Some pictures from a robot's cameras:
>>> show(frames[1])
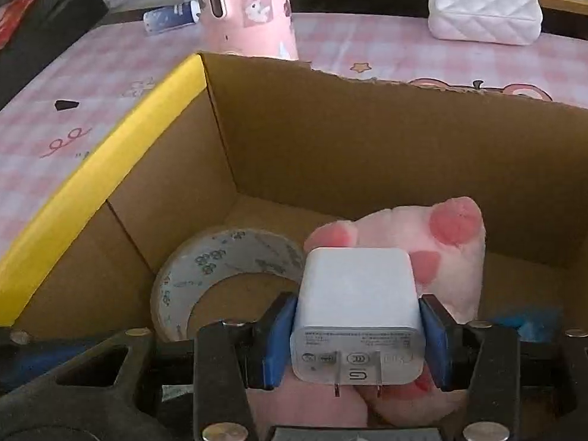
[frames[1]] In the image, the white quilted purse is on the right.
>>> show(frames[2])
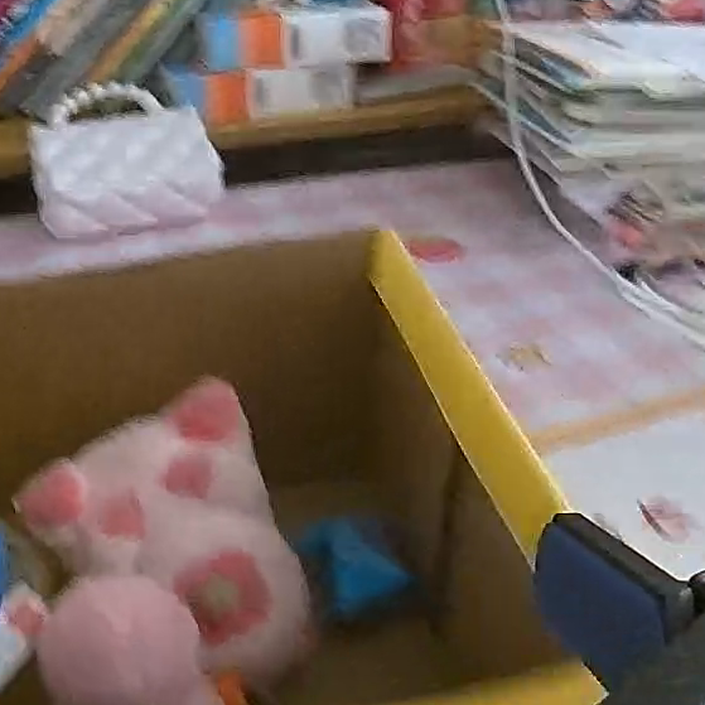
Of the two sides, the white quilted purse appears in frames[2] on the left.
